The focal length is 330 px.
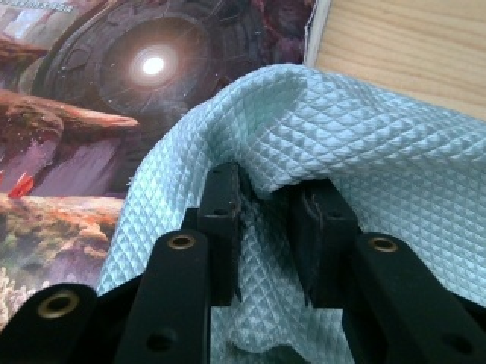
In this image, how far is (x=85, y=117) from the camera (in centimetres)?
13.6

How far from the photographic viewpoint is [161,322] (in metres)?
0.051

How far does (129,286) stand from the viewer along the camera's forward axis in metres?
0.068

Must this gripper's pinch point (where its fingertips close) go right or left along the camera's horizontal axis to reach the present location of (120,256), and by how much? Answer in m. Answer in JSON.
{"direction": "left", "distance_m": 0.041}

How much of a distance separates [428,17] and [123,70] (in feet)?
0.440

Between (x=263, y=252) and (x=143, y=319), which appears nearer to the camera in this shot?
(x=143, y=319)

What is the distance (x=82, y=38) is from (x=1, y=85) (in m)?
0.043

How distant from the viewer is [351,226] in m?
0.074

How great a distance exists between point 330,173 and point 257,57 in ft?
0.257

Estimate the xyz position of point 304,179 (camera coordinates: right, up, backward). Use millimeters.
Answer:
(16, 1, -88)

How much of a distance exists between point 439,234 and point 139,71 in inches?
5.05

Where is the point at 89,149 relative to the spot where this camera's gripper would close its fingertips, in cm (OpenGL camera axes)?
(-6.9, 2.2, -1.9)

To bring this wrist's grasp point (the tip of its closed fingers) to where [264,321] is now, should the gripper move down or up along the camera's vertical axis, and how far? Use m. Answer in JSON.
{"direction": "down", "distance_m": 0.028}

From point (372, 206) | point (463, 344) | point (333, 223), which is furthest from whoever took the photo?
point (372, 206)

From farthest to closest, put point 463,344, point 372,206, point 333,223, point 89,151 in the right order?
1. point 89,151
2. point 372,206
3. point 333,223
4. point 463,344

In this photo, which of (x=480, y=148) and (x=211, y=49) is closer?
(x=480, y=148)

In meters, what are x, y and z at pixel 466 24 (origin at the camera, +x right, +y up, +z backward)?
(0.094, 0.066, -0.139)

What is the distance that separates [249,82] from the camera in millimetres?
87

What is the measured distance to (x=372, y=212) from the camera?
9.8 cm

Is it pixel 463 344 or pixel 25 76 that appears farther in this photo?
pixel 25 76

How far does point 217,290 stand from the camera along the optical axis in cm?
7.5

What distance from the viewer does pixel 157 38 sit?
0.482 ft

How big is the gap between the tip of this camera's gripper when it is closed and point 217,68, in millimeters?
66

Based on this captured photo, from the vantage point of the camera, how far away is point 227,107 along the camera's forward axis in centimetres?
9.0

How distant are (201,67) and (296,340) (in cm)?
11.1

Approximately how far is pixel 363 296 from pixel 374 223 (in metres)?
0.040

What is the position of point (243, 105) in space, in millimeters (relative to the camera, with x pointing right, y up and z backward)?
(0, 21, -90)
